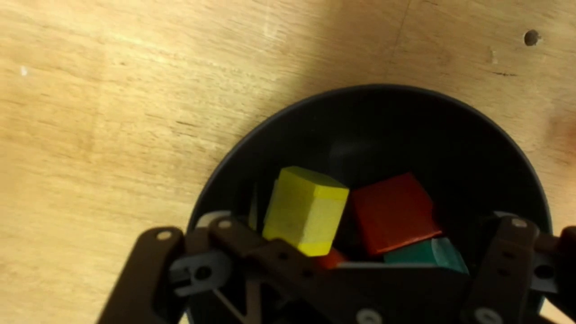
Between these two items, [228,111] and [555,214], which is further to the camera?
[555,214]

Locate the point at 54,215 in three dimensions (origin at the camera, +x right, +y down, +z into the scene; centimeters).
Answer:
(-14.3, 3.2, 20.1)

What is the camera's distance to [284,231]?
170mm

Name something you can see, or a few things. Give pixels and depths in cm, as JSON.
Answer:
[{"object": "red block", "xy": [396, 213], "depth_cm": 18.6}, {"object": "bowl", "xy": [382, 117], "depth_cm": 17.2}, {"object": "teal block", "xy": [418, 254], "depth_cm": 17.3}, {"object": "yellow block", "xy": [303, 209], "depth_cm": 16.3}]

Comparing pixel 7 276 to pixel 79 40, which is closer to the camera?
pixel 79 40

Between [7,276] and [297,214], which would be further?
[7,276]

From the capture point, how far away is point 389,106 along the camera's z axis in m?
0.154

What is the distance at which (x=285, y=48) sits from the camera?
193 millimetres

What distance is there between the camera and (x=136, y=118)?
0.638ft

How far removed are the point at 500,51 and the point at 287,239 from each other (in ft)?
0.564

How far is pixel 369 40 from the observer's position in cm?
19.6

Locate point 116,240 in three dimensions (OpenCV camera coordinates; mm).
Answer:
(-108, 48, 207)

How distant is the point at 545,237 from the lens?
0.380ft

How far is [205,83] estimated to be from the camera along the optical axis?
194 millimetres

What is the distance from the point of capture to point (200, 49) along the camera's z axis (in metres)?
0.190

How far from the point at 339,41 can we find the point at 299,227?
0.111 metres

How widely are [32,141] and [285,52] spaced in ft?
0.514

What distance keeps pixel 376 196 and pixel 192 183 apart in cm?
11.2
